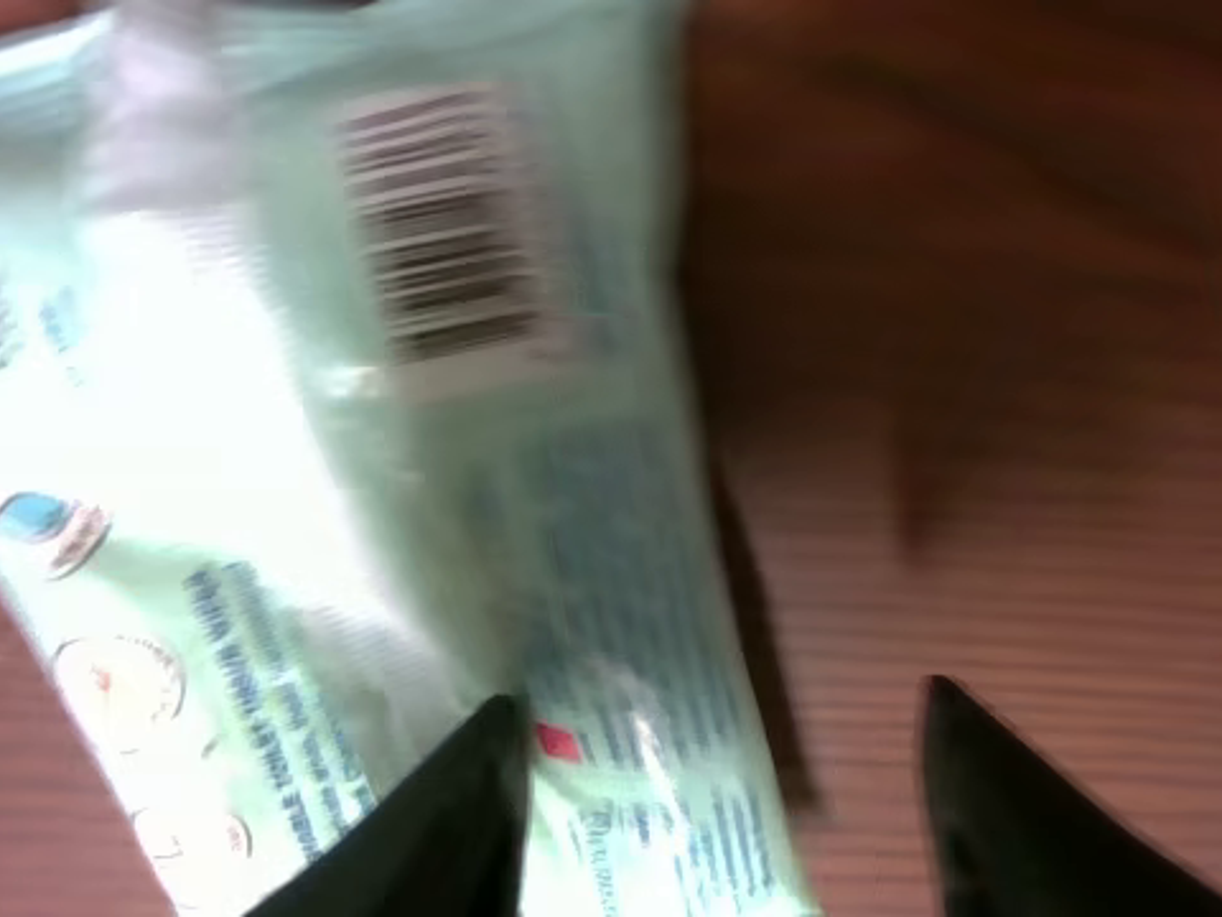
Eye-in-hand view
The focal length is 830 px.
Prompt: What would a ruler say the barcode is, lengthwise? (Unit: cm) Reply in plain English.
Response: Around 2.8 cm, longest side.

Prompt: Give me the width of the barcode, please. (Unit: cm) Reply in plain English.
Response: Around 1.7 cm, I'd say.

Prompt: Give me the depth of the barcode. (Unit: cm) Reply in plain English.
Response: The camera is 8.9 cm from the barcode.

